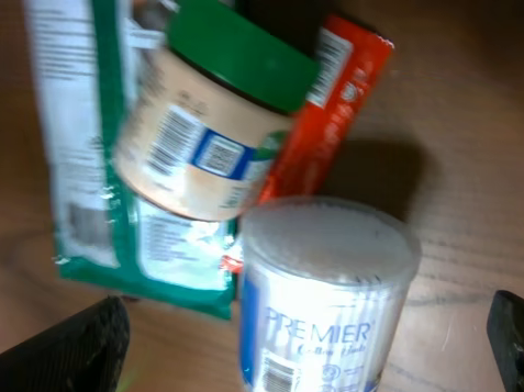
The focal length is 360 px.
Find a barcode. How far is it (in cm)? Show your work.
Location: (333, 53)
Opposite edges: (312, 101), (338, 36)
Apparent size = √((338 - 312)² + (101 - 36)²) = 70 px
Physical size ≈ 3.2 cm
Distance = focal length · physical size / apparent size = 360 · 3.2 / 70 = 16.5 cm
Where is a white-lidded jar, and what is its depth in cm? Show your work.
Location: (333, 253)
Opposite edges: (241, 294), (405, 298)
Apparent size = √((405 - 241)² + (298 - 294)²) = 164 px
Physical size ≈ 6.9 cm
Distance = focal length · physical size / apparent size = 360 · 6.9 / 164 = 15.1 cm
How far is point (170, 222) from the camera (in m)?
0.221
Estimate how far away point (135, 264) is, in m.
0.240
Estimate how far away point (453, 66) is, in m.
0.163
